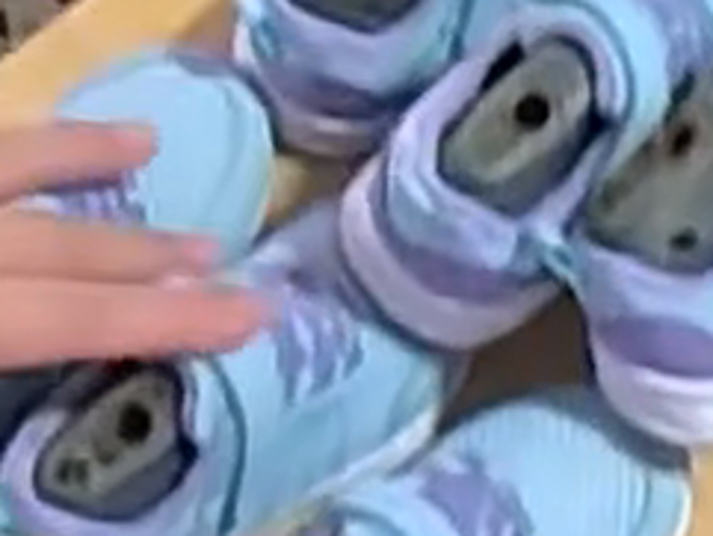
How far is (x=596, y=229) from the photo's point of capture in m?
0.558

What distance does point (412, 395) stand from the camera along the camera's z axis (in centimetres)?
62.2

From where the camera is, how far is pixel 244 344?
560 mm

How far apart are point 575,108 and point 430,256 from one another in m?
0.054

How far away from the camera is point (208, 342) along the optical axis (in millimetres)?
556

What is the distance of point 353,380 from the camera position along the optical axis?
0.602 meters

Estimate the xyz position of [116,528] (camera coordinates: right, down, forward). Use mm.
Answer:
(-60, 65, 573)

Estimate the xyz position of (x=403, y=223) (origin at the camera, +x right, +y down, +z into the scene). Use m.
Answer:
(0.012, -0.011, 0.565)

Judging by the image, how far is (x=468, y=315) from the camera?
593mm

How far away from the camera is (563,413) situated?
1.957 ft

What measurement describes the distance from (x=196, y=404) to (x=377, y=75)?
117mm

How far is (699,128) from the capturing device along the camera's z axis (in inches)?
21.92

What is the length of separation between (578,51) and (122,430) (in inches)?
5.82

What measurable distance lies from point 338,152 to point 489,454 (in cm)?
11.4

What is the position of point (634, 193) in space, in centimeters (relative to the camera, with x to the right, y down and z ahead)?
(6.9, -1.8, 56.0)

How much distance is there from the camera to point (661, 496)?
1.964 feet

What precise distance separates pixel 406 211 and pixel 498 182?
0.081ft
